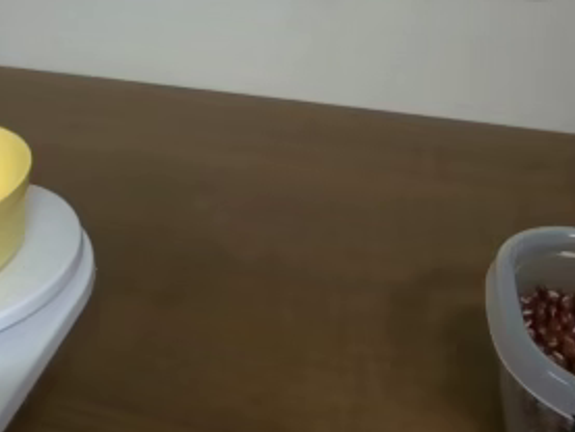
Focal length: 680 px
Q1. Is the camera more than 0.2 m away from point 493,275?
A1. Yes

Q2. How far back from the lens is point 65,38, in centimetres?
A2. 63.9 cm

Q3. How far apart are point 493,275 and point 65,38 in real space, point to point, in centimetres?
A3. 50.0 cm

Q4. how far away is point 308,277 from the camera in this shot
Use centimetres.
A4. 40.8 cm

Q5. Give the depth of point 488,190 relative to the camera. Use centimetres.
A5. 51.0 cm

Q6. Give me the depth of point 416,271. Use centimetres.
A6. 42.1 cm

